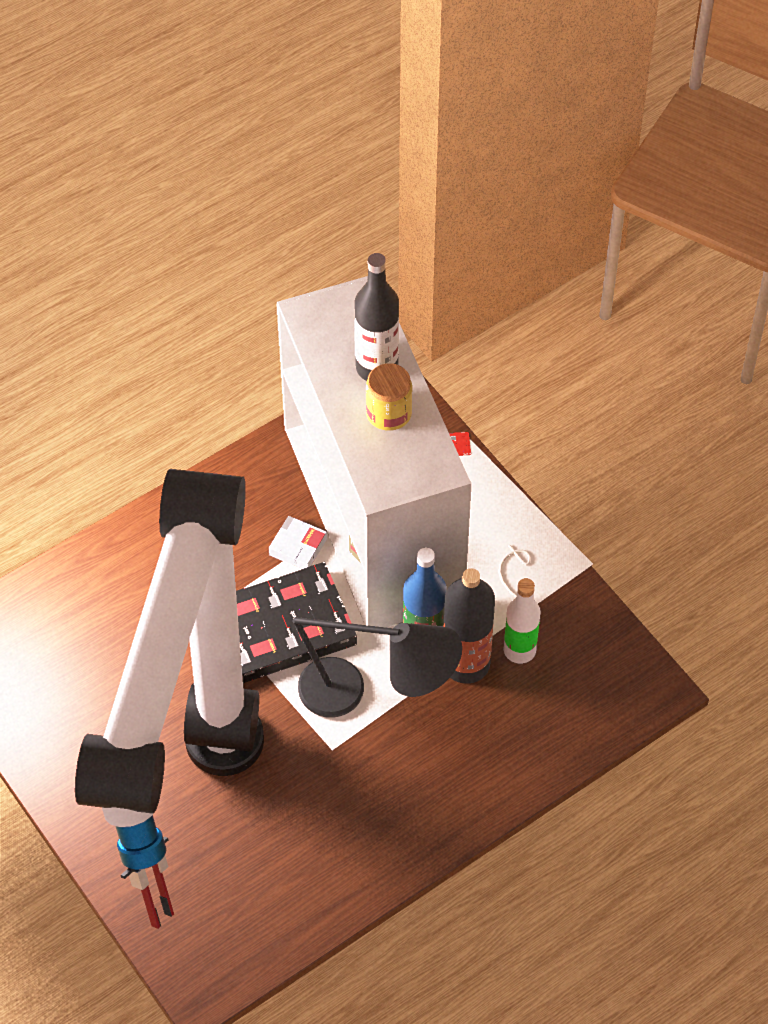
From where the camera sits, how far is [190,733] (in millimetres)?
4159

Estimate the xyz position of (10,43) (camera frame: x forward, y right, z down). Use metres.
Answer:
(6.302, -0.986, -1.237)

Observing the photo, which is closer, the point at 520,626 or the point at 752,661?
the point at 520,626

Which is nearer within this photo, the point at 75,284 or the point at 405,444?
the point at 405,444

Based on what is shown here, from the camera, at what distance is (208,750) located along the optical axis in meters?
4.231

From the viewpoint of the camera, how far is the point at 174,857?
416.0 cm

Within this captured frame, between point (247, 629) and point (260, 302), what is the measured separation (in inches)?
65.19

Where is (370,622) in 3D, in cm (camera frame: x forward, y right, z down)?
(436.8, -2.5, 20.2)

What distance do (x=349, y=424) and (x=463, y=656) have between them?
0.468 meters

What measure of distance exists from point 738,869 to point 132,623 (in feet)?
4.853

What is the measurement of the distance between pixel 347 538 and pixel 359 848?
2.070ft

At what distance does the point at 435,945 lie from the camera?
496.0 cm

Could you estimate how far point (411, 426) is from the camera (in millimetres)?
4149

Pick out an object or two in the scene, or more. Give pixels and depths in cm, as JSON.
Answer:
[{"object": "bottle", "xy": [376, 320], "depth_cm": 404.2}]

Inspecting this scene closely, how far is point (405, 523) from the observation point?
412.0 cm

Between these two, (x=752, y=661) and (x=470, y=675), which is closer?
(x=470, y=675)

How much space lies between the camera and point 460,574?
14.231ft

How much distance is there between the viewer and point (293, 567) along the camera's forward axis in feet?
14.671
